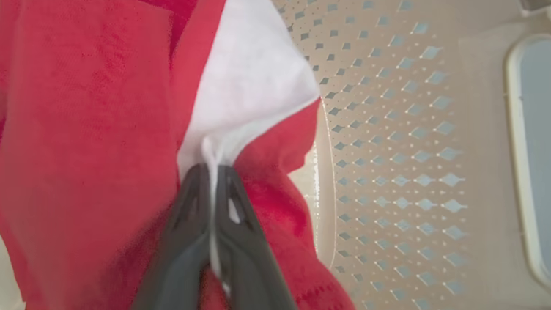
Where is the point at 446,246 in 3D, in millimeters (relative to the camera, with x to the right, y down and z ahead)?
(71, 38, 165)

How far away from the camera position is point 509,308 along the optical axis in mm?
142

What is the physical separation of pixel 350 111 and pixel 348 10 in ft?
0.188

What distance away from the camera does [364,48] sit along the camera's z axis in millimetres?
178

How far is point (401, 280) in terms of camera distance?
0.603ft

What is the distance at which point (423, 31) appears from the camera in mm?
152

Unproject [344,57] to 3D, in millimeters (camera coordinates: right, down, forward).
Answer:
(36, -51, 191)

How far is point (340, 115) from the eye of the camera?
0.213 metres

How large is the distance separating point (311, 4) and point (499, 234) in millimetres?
124

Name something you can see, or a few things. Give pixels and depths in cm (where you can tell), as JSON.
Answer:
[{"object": "basket", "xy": [412, 41], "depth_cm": 15.8}, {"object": "clothes", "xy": [80, 114]}]

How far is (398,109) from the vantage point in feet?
0.585

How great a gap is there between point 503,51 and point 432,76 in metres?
0.029

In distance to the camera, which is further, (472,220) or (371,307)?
(371,307)

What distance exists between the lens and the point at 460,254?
15.9 centimetres

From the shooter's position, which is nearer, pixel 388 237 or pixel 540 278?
pixel 540 278

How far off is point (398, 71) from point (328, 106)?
0.055 m

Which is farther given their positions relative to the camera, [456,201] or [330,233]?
[330,233]

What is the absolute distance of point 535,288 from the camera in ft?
0.446
